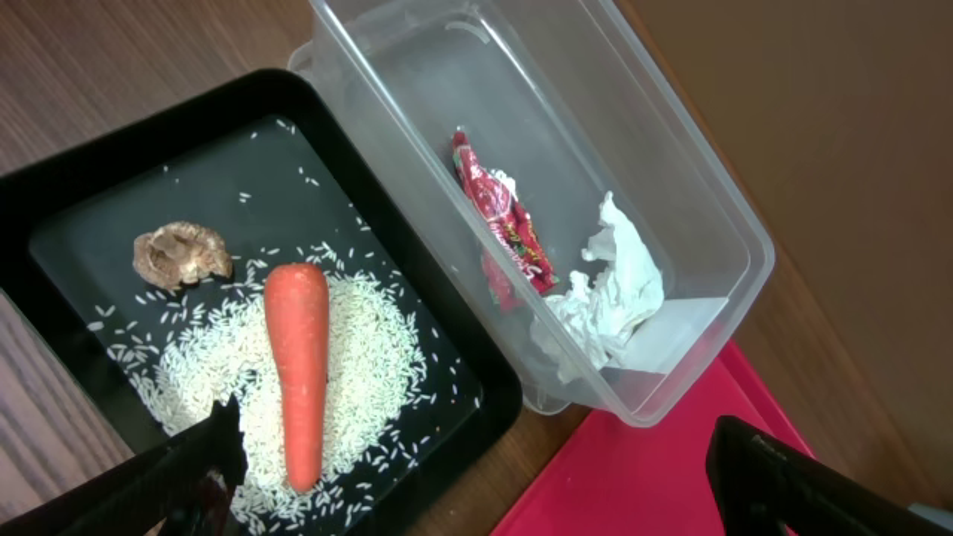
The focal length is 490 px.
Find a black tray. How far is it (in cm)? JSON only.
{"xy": [90, 164], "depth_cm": 25.6}
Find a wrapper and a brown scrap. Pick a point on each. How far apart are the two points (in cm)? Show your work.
Wrapper: pixel (507, 224), depth ≈ 36.2 cm
Brown scrap: pixel (177, 255), depth ≈ 27.0 cm
Gap in the image plane ≈ 19.2 cm
Depth gap = 36.2 - 27.0 = 9.2 cm
Straight-line distance = √(gap in the image plane² + depth gap²) = √(19.2² + 9.2²) = 21.3 cm
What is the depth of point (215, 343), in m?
0.28
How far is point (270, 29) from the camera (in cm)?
33.6
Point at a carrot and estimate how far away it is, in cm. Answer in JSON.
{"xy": [298, 365], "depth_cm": 27.5}
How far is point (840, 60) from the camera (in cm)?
38.7
